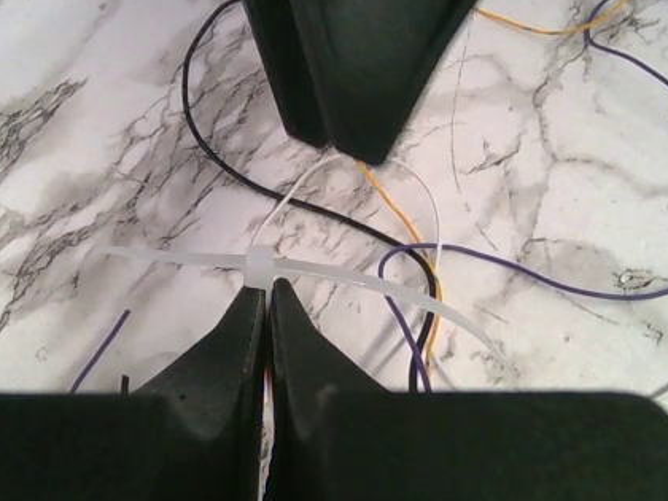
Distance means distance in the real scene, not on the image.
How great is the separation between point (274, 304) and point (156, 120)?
19.2 centimetres

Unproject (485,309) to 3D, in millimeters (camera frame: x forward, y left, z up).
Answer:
(237, -55, -21)

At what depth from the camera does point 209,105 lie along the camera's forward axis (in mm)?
291

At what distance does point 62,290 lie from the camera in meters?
0.248

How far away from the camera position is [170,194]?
268 millimetres

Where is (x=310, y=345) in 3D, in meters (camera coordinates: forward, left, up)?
(0.103, 0.004, -0.015)

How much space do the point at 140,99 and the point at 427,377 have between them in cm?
18.8

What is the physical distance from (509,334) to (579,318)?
0.026 m

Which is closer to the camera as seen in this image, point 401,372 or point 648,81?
point 401,372

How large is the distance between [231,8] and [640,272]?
0.231 m

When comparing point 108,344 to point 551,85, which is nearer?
point 108,344

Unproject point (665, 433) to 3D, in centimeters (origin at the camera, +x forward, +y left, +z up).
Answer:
(3.5, -1.8, -1.0)

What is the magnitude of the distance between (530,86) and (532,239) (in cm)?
8.0

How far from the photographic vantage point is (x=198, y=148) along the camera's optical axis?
279 mm

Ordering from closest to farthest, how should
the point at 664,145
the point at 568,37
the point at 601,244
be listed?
1. the point at 601,244
2. the point at 664,145
3. the point at 568,37

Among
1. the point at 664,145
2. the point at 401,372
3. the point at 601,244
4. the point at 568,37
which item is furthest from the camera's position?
the point at 568,37

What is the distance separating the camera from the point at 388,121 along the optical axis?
12.7 cm

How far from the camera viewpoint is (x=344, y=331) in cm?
23.6

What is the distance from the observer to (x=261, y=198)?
265 mm

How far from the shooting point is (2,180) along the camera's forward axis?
276mm

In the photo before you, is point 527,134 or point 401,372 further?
point 527,134

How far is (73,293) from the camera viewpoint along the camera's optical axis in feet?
0.810

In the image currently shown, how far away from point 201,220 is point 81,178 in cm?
6.3
